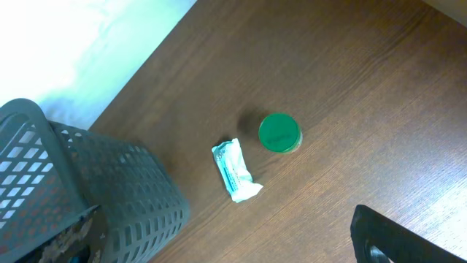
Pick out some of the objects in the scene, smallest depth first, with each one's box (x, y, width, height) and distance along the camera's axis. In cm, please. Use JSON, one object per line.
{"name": "green lid jar", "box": [258, 113, 45, 40], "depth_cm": 39.2}
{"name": "white blue packet", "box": [212, 139, 51, 64], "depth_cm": 46.2}
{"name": "gray plastic basket", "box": [0, 99, 189, 164], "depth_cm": 47.3}

